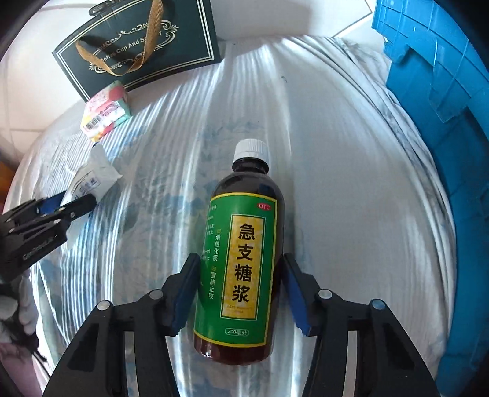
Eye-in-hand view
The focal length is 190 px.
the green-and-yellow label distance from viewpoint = 9.7 cm
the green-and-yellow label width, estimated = 4.0 cm
